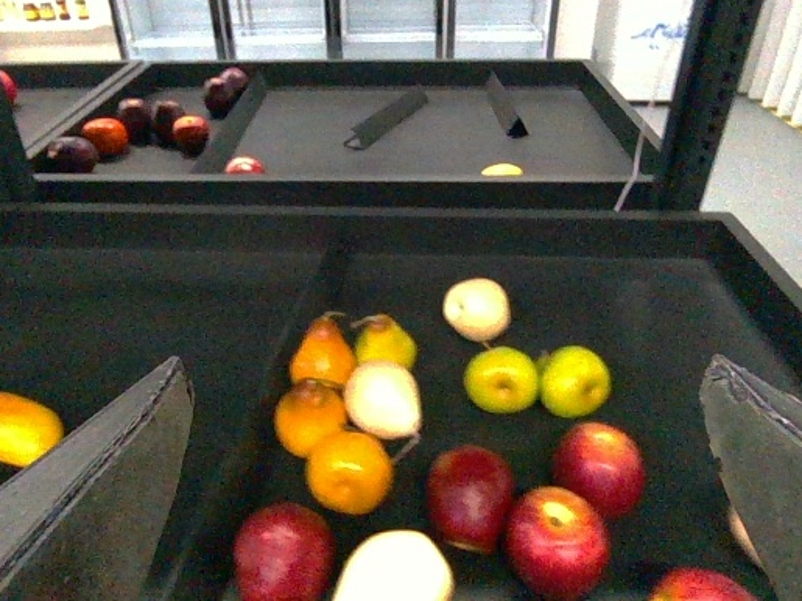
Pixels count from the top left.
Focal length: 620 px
Question: Would you say the red apple @ (469, 483) is wider than 20cm? Format: JSON
Answer: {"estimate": false}

Question: If I'm looking through this camera, how far away is the red apple @ (469, 483)? Report lengths in centimetres. Format: JSON
Answer: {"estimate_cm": 52.1}

Question: Depth to the reddish fruit @ (597, 460), please. Report lengths in centimetres. Format: JSON
Answer: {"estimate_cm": 53.8}

Question: Camera-to-dark tray @ (667, 304) range? Report lengths in centimetres. Format: JSON
Answer: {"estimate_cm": 80.8}

